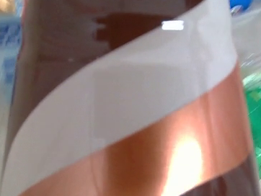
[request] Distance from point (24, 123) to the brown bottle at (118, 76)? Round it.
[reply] 1 inch
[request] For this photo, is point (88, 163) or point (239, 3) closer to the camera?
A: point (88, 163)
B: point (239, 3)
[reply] A
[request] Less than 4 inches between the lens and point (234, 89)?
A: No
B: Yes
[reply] B
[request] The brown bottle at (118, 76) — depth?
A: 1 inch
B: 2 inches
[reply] B
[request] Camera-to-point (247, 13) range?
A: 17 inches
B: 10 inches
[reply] B
